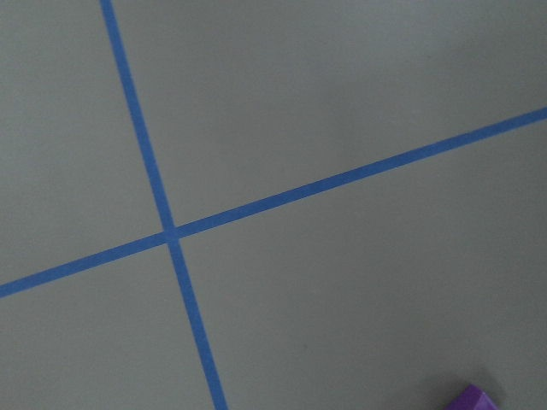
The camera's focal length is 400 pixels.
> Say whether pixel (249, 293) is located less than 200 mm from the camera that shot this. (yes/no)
No
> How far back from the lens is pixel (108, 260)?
336 mm
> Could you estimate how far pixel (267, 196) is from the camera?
342 mm
